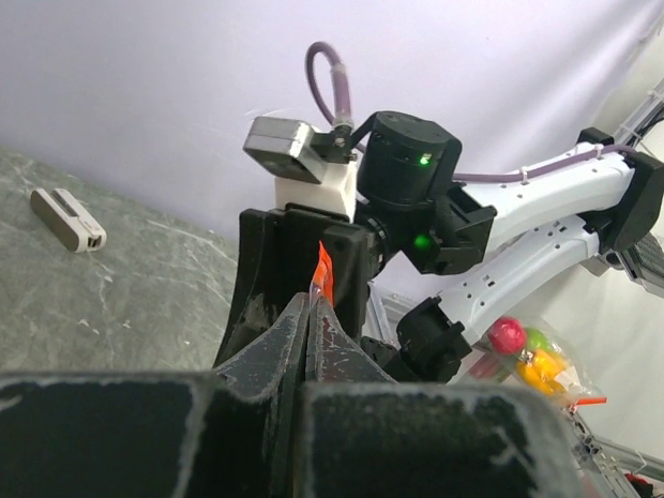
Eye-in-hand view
Q: depth from camera for the spot at (64, 42)
Give it in centimeters.
A: Its depth is about 56.7 centimeters.
Q: What depth does the camera see the spot at (559, 86) at? Give it in centimeters.
A: Roughly 68.2 centimeters.
Q: Next, the distance between the spot at (13, 152) and the spot at (559, 86). Give it in centimeters.
A: Best guess: 83.6 centimeters.
Q: what is distance of the spot at (389, 207) to the camera
Give it in centimeters.
A: About 32.2 centimeters from the camera.
Q: Could you estimate how far the spot at (160, 333) is from the camera? Give it in centimeters.
A: The camera is 46.3 centimeters from the spot at (160, 333).
